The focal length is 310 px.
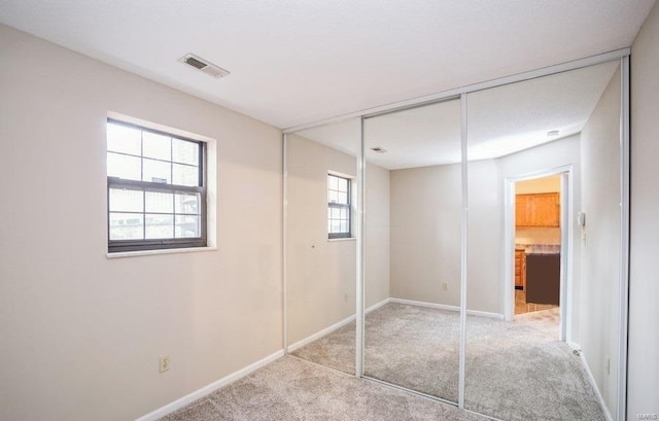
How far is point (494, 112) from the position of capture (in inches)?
96.7

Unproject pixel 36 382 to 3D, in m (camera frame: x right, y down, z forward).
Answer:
(-1.68, 0.98, 1.75)

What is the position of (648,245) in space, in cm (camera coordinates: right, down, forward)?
(163, 18, 156)

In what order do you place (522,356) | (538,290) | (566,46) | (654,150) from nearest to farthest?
1. (654,150)
2. (566,46)
3. (522,356)
4. (538,290)

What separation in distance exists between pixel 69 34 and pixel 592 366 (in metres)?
4.35

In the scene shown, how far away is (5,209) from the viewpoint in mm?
1658

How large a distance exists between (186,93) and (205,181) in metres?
0.75

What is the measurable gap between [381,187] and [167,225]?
194 cm

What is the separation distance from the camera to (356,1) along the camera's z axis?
1.46 meters

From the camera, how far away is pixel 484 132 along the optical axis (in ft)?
8.23

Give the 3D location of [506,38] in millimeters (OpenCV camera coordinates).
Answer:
(1012, -986, 1749)

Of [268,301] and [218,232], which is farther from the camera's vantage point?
[268,301]

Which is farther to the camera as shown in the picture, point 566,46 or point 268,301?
point 268,301

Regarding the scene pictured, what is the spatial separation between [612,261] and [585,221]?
31.6 inches

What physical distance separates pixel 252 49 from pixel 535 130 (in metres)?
2.30

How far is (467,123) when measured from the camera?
7.98ft

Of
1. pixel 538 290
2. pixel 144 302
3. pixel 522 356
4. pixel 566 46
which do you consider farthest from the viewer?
pixel 538 290

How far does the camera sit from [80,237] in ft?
6.34

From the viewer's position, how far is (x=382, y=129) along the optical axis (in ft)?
9.66

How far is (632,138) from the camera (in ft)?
5.85

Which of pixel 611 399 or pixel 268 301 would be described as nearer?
pixel 611 399

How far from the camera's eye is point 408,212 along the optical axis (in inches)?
115

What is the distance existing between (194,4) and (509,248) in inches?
113
